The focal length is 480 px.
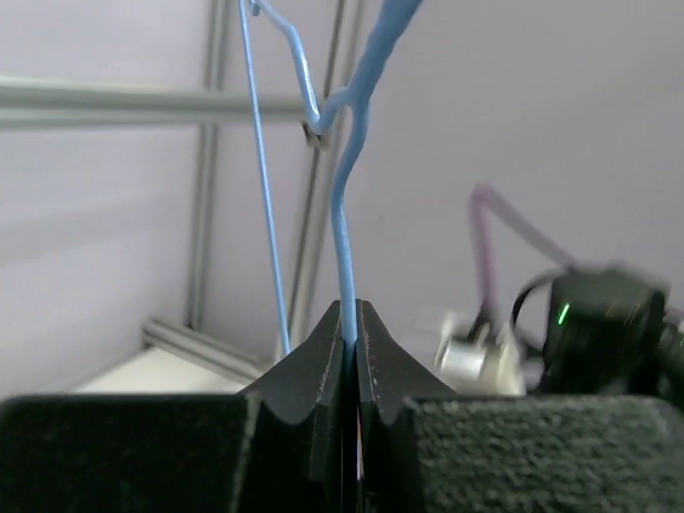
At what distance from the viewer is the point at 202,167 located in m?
0.927

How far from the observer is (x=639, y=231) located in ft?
2.120

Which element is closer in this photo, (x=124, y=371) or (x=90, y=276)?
(x=90, y=276)

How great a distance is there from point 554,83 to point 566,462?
0.719 meters

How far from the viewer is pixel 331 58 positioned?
0.674 metres

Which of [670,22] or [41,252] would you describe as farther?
[41,252]

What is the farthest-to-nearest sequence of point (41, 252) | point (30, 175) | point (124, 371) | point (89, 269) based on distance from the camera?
point (124, 371) → point (89, 269) → point (41, 252) → point (30, 175)

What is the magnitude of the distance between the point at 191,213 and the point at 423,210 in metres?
0.476

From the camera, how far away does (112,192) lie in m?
0.774

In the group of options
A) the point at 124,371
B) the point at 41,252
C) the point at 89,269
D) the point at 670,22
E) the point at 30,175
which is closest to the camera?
the point at 670,22

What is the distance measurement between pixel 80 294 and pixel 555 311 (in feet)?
2.440

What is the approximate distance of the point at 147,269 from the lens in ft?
2.940

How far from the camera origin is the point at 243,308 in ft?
3.249

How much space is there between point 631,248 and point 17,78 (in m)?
0.714

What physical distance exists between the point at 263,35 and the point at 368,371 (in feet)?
2.674

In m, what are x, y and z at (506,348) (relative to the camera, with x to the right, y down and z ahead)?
(0.093, 0.052, 0.268)

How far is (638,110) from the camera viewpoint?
61.2 cm

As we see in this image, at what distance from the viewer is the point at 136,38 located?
2.333 ft

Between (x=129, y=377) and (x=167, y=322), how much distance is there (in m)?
0.142

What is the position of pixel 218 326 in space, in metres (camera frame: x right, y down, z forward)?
(-0.266, 0.150, 1.032)

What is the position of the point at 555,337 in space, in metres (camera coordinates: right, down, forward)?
(0.125, 0.047, 0.274)

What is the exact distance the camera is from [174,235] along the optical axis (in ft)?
3.075

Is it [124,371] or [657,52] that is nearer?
[657,52]
